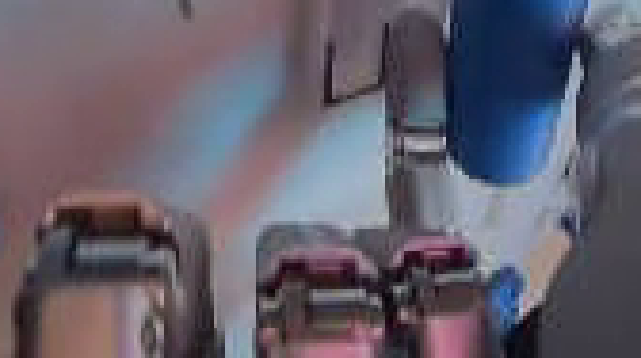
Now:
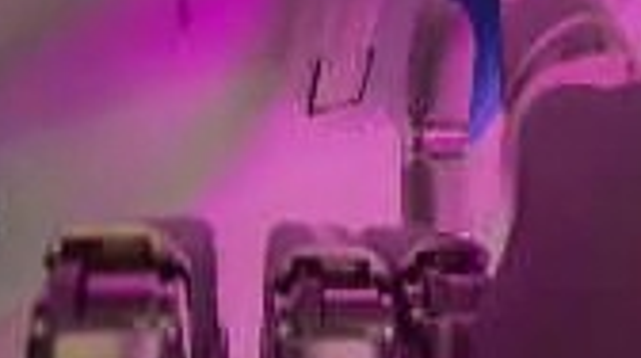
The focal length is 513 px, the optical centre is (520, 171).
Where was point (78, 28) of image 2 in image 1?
[74, 20]
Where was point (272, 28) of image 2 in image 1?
[280, 12]
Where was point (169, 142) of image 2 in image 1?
[181, 144]
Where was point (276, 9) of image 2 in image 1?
out of view
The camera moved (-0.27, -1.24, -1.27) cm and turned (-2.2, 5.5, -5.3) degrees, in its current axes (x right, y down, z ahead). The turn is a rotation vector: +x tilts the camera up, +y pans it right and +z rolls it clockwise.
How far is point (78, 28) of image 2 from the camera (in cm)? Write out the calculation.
Match in image 1: (74, 20)
Lens distortion: too large to triangulate
Depth ≈ 8.3 cm
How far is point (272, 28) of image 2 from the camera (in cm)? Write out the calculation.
Match in image 1: (280, 12)
Lens distortion: too large to triangulate
Depth ≈ 12.4 cm
